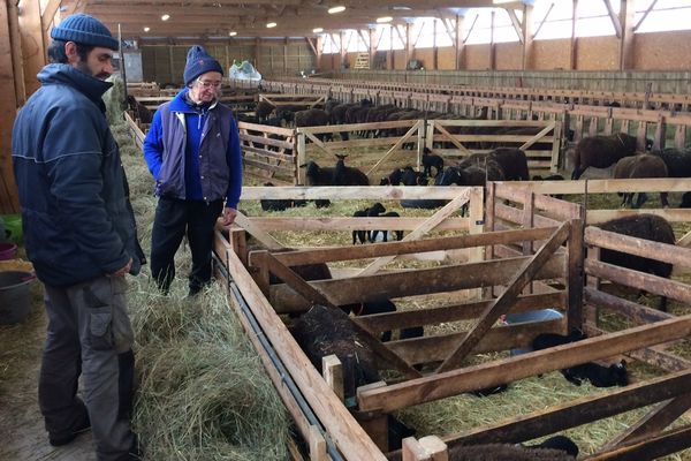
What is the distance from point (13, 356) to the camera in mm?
5227

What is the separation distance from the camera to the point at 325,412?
2727 millimetres

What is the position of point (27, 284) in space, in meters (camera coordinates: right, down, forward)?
(-2.85, 0.48, 5.83)

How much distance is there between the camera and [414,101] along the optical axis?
22234mm

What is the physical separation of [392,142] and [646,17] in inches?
609

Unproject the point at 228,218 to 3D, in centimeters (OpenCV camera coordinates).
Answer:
(-93, -10, 518)

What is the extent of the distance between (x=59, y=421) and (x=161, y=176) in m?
1.85

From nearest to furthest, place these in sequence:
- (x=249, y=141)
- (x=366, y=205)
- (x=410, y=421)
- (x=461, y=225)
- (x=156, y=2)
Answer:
(x=410, y=421)
(x=461, y=225)
(x=366, y=205)
(x=249, y=141)
(x=156, y=2)

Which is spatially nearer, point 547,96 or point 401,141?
point 401,141

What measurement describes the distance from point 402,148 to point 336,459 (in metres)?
14.1

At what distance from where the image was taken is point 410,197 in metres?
6.83

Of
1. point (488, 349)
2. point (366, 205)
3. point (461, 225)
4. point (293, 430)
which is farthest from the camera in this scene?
point (366, 205)

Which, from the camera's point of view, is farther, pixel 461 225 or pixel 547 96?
pixel 547 96

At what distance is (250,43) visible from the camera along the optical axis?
55.6m

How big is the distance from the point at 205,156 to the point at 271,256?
1.07 m

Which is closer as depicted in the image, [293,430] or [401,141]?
[293,430]

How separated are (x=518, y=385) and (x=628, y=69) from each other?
22.3m

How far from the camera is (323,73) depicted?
2035 inches

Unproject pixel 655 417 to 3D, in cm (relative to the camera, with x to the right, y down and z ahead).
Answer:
(165, 100, 346)

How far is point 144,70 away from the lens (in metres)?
54.2

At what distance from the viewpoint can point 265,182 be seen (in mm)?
13898

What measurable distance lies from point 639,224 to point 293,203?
6263 millimetres

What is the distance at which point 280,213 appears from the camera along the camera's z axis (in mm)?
10750
